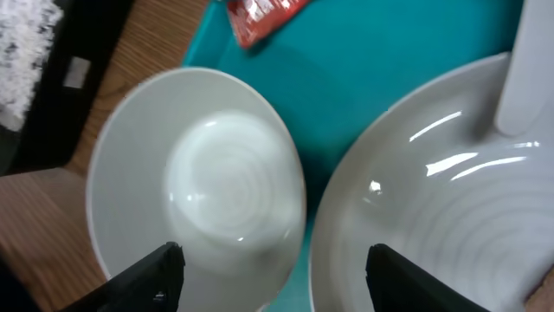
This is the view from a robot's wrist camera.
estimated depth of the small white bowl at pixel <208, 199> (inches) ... 6.9
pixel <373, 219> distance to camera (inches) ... 5.5
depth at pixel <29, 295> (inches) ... 9.4
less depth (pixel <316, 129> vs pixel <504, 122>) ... pixel <504, 122>
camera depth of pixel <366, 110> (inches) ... 5.8
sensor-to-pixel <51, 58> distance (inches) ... 7.1
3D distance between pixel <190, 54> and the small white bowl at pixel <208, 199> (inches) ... 3.5
